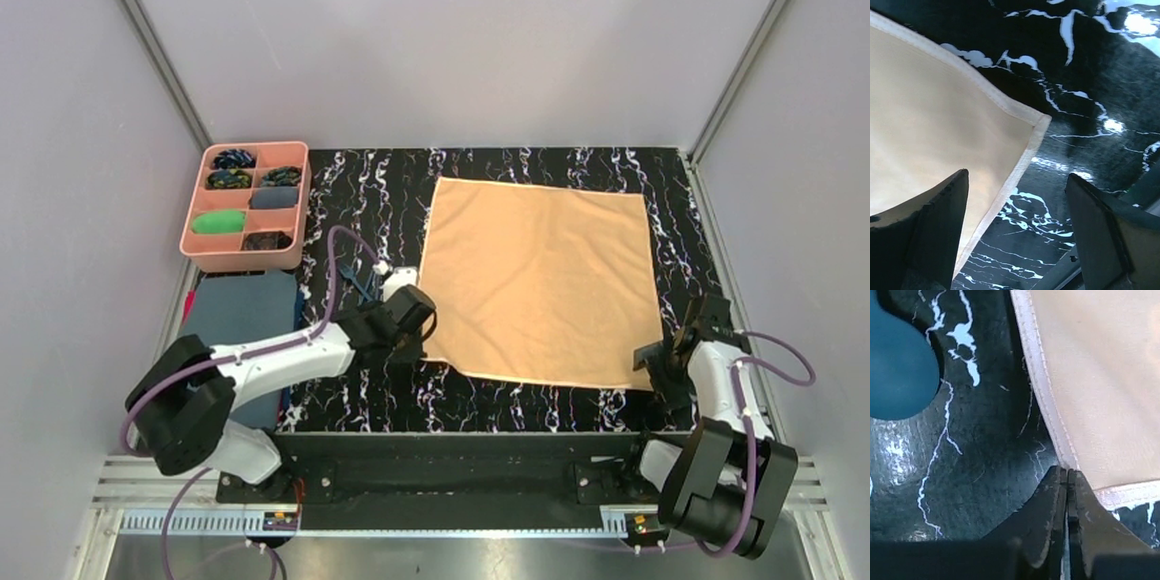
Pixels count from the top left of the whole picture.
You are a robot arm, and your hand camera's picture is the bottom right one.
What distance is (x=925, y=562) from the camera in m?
0.035

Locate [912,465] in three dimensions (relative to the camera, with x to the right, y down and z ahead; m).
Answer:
(-0.044, 0.014, 0.189)

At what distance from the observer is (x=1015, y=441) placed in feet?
0.620

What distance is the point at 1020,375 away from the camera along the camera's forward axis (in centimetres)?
18.1

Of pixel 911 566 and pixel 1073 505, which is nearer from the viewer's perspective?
pixel 911 566

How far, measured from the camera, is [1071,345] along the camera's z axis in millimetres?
178

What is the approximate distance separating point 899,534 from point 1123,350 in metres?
0.131

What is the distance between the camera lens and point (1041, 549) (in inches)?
3.05

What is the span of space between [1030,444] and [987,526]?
0.148 feet

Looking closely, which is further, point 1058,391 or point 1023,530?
point 1058,391

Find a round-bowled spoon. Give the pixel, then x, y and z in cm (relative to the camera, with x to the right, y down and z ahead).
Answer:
(883,365), at (-5.1, -2.7, 16.8)

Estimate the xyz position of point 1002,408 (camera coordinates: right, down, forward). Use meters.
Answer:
(-0.005, -0.012, 0.184)

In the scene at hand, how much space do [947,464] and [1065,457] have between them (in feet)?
0.176

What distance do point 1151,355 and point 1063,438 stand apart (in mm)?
56

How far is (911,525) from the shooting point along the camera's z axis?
0.197 metres

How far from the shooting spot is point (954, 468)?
0.626 feet

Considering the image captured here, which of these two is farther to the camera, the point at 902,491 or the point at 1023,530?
the point at 902,491

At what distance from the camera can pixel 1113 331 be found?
0.178 meters
